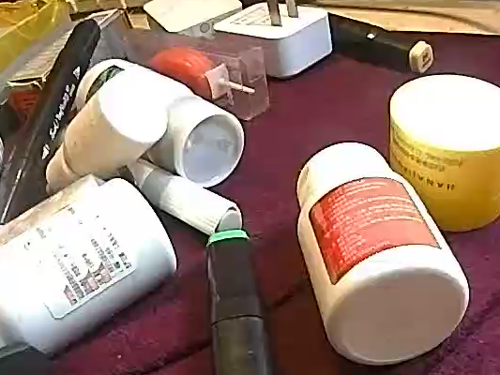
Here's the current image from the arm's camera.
If this photo were mirrored left-to-right, would the yellow jar then appear to the right of the red-labelled bottle at (377, 257)? -> no
If you packed items into a bag while scanning the picture left to right, would the yellow jar go in after the red-labelled bottle at (377, 257)? -> yes
Suppose a haze effect is added that grows stronger toward the bottom of the picture; which of the red-labelled bottle at (377, 257) or the yellow jar looks hazier? -> the red-labelled bottle
